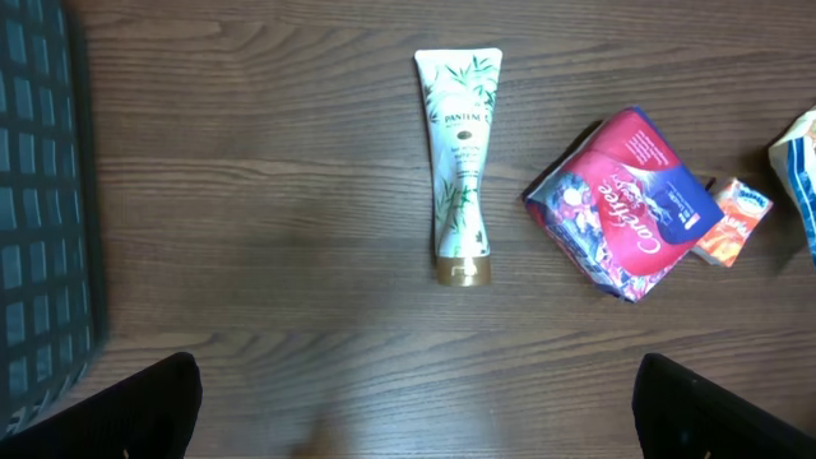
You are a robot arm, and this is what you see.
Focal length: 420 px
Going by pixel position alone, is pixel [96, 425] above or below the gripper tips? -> Below
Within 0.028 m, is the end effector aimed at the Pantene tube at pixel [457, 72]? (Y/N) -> N
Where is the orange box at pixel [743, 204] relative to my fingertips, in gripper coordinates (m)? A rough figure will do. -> Right by 0.31 m; down by 0.07 m; forward by 0.29 m
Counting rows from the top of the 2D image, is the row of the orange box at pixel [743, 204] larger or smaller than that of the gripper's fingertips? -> Smaller
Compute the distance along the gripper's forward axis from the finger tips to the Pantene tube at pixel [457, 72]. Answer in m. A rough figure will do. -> 0.32 m
